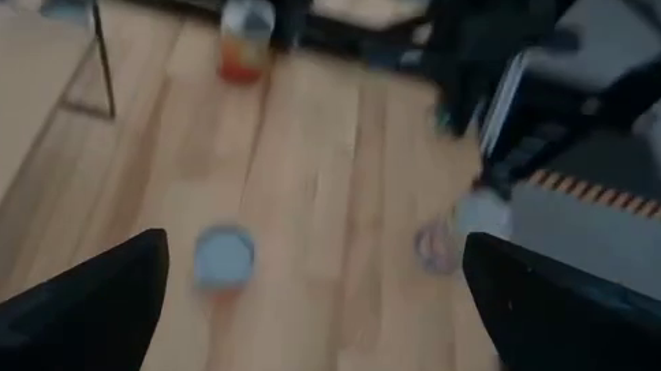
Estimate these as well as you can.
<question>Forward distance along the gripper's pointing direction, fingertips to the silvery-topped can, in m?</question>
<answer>That'd be 0.301m.</answer>
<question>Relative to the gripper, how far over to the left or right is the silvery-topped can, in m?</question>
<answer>Best guess: 0.073m left.</answer>
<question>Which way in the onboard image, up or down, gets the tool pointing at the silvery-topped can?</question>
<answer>Looks like down.</answer>
